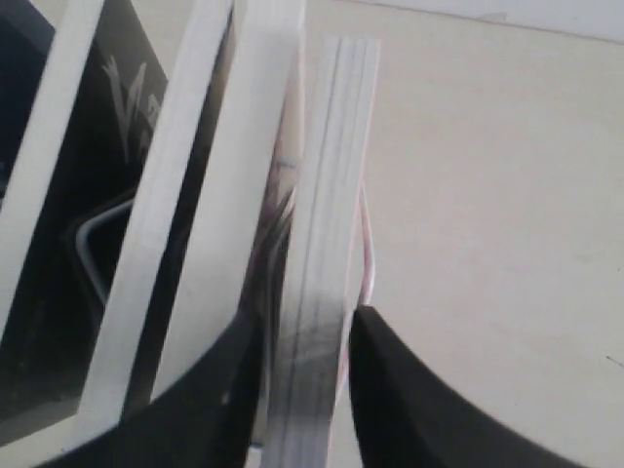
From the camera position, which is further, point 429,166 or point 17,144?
point 429,166

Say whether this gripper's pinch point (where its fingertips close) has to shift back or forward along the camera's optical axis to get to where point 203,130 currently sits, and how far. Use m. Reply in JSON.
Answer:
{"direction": "forward", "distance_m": 0.024}

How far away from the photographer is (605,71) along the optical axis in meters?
0.37

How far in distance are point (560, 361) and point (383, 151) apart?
7.27 inches

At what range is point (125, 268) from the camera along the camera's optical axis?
130 millimetres

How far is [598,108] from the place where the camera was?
36.0 centimetres

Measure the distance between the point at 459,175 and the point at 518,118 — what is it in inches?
2.50

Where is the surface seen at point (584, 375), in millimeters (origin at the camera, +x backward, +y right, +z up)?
(-317, 179, -106)

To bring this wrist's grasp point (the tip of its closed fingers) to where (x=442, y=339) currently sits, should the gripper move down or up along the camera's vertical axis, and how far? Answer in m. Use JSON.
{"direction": "down", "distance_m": 0.053}

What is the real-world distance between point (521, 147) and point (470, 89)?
0.06 meters

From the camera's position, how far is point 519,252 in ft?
1.11

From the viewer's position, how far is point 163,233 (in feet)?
0.43

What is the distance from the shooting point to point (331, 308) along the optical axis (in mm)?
105

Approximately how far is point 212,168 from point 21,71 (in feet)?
0.34

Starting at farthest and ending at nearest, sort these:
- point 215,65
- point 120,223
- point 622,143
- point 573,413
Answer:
point 622,143
point 573,413
point 120,223
point 215,65

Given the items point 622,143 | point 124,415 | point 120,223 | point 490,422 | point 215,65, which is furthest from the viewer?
point 622,143

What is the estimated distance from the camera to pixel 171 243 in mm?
134

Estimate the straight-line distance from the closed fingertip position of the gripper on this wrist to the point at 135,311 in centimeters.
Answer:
4.7

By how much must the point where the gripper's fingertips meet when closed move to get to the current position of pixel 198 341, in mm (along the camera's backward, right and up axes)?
(-5, -28, -1)

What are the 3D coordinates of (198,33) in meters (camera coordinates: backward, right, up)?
(-0.148, -0.034, 0.055)

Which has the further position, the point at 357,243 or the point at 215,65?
the point at 357,243

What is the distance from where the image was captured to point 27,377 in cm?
14.5

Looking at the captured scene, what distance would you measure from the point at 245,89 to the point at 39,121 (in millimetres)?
62

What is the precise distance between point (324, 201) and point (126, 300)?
0.201 ft

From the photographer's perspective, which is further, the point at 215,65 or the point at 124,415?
the point at 215,65

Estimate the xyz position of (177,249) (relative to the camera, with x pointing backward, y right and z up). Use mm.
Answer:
(-138, -38, -10)

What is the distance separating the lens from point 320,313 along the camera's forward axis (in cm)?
10.5
